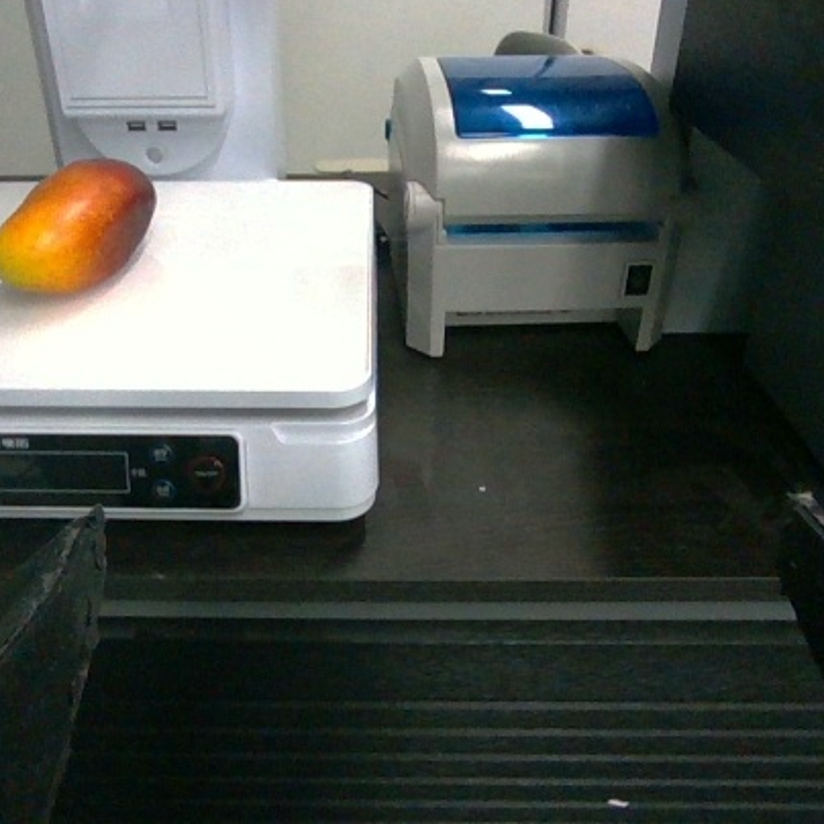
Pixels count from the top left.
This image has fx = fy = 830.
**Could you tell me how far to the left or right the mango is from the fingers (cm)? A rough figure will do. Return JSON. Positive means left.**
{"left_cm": 16}

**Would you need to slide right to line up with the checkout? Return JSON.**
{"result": true}

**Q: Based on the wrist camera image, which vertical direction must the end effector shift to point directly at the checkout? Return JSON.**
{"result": "down"}

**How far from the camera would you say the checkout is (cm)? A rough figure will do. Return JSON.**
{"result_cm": 42}

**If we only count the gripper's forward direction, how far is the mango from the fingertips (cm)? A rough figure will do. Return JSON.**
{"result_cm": 32}

